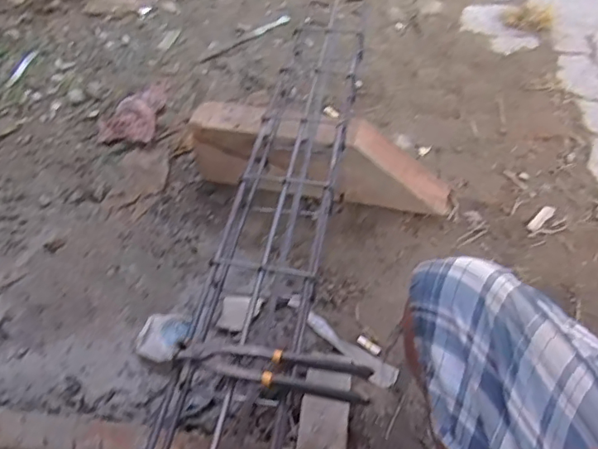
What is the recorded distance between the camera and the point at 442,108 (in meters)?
1.15

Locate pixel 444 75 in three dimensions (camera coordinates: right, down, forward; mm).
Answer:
(339, -345, 1228)

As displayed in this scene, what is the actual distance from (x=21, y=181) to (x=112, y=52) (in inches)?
17.09

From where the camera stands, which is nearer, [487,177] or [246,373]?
[246,373]

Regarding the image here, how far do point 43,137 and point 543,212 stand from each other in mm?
1043

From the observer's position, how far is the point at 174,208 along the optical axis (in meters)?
1.02

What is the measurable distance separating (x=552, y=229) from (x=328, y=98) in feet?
1.76

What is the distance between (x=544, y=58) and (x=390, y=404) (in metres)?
0.92

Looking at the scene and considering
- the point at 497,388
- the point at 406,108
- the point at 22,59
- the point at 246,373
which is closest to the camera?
the point at 497,388

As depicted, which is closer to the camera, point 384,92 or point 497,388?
point 497,388

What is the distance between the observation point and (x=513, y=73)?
4.037 feet

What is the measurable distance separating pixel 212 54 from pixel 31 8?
575mm

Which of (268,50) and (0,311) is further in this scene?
(268,50)

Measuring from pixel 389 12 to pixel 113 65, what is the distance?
736 millimetres

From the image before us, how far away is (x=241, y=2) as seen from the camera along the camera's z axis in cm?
142.9

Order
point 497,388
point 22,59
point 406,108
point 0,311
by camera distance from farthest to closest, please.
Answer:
point 22,59
point 406,108
point 0,311
point 497,388

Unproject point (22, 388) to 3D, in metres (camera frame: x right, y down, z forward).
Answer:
(-0.421, 0.249, 0.810)

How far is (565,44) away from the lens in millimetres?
1278

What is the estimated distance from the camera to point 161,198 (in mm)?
1050

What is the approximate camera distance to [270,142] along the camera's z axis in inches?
36.45

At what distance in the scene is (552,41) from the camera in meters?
1.27

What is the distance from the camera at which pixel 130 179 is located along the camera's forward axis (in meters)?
1.07

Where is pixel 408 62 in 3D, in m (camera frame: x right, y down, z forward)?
(0.261, -0.387, 1.264)
